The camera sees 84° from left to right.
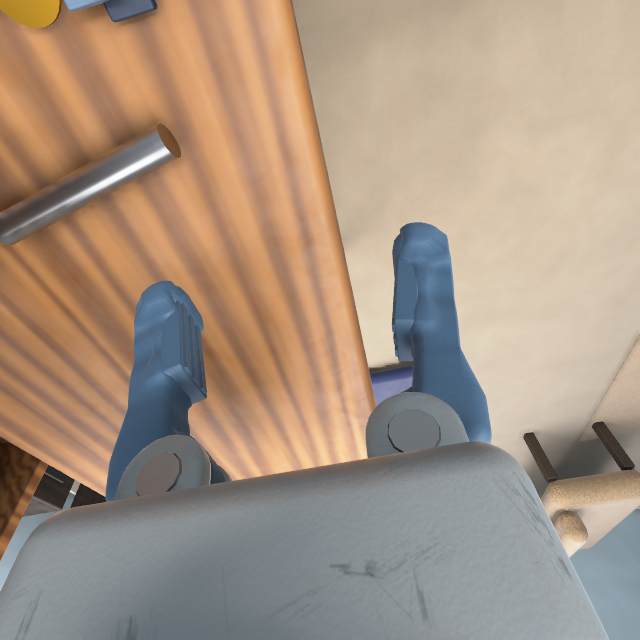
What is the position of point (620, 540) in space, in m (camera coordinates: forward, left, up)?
(3.107, -2.632, -1.931)

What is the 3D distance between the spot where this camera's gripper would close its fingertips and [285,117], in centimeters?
21.4

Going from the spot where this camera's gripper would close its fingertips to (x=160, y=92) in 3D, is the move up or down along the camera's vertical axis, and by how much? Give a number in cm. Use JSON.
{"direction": "up", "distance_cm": 15.4}

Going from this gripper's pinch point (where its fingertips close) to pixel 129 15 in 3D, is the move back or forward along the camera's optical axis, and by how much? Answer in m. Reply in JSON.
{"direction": "forward", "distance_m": 0.103}

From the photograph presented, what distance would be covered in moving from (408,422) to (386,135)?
111.7cm

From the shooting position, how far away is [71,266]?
35.8cm

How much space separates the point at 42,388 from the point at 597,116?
4.805ft

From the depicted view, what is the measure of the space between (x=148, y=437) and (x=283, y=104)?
0.272 metres

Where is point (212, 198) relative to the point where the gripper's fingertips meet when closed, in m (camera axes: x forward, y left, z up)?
(0.197, 0.087, 0.095)

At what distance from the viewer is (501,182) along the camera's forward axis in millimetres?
1141

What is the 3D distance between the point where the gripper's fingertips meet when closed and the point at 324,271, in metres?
0.263

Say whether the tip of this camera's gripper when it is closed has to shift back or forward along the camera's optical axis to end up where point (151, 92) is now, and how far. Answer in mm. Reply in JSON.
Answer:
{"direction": "forward", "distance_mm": 140}

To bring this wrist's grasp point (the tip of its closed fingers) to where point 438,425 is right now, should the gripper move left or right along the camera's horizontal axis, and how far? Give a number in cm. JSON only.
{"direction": "right", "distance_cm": 3.1}

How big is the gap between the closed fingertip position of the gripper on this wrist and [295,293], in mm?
279

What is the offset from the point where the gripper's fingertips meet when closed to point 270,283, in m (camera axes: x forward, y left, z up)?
(0.267, 0.044, 0.026)

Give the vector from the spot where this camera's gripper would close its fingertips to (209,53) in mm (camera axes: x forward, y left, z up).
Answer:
(126, 67, 172)

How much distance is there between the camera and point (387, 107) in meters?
0.973

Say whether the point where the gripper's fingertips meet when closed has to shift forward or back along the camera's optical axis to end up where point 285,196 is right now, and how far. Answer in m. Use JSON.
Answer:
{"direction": "forward", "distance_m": 0.200}

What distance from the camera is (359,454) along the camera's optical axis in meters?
0.682

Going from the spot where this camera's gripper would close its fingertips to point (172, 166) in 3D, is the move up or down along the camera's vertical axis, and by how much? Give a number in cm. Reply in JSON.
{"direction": "up", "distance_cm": 11.5}
